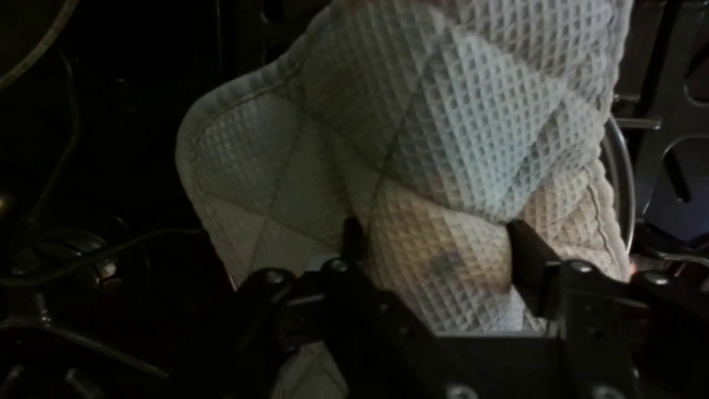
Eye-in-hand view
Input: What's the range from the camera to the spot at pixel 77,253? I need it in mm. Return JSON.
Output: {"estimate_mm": 258}
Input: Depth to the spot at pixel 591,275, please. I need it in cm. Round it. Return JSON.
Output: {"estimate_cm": 12}
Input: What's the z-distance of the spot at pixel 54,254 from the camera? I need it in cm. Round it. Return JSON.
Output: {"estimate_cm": 26}
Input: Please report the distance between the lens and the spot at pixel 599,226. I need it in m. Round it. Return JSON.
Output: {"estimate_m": 0.17}
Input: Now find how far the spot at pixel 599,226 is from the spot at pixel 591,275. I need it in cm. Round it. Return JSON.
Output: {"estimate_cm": 6}
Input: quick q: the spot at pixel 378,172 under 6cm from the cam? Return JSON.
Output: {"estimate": false}
